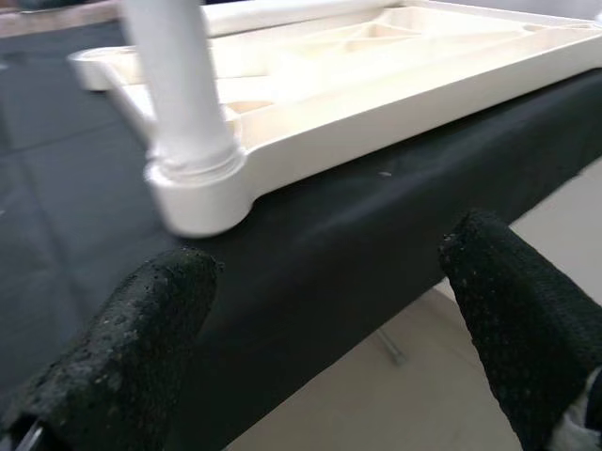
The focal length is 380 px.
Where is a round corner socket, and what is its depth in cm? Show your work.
Position in the image: (201, 206)
Edges: (155, 200), (252, 194)
Span in the image = sqrt((252 - 155)**2 + (200 - 194)**2) = 97 px
Physical span ~ 5.3 cm
Distance from the camera = focal length * physical span / span in the image = 380 * 5.3 / 97 = 20.8 cm
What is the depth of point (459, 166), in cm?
26.5
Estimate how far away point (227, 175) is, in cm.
19.6
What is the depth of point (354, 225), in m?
0.22
